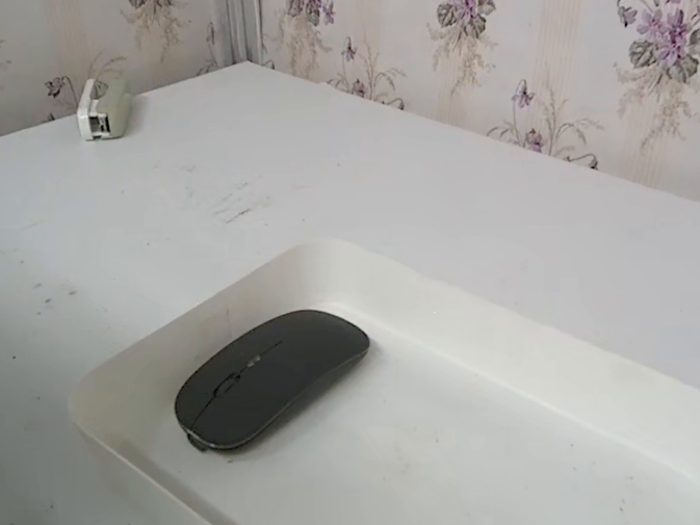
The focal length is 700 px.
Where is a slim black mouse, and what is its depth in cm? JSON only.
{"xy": [307, 345], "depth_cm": 38.5}
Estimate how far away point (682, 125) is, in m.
0.627
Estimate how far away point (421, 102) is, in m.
0.797
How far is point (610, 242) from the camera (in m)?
0.536
